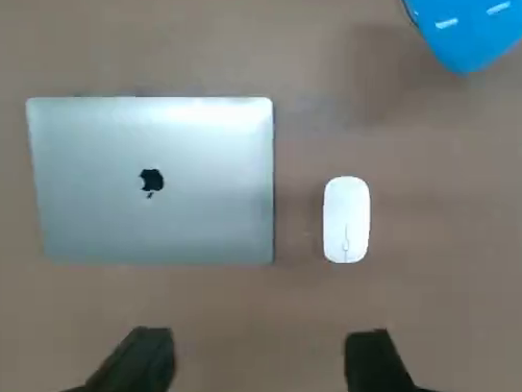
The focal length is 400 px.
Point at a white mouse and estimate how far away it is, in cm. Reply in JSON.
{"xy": [346, 204], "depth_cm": 50.8}
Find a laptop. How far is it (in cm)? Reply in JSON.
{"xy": [147, 179], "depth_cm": 51.0}
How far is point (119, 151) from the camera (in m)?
0.50
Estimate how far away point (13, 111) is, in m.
0.50
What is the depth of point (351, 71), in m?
0.49
